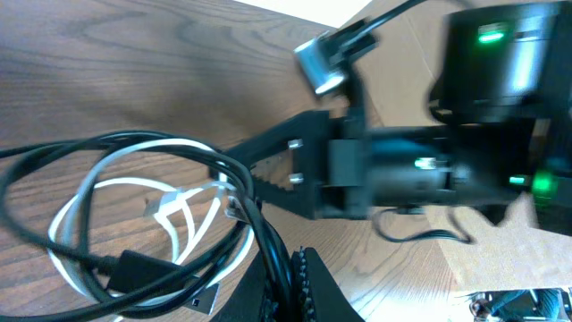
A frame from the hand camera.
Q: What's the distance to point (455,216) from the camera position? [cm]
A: About 77.0 centimeters
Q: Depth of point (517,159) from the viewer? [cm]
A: About 17.4 centimeters
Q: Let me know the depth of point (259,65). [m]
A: About 0.525 meters
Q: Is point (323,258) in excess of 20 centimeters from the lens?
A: Yes
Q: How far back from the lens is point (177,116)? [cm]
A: About 36.7 centimeters
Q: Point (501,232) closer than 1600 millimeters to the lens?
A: Yes
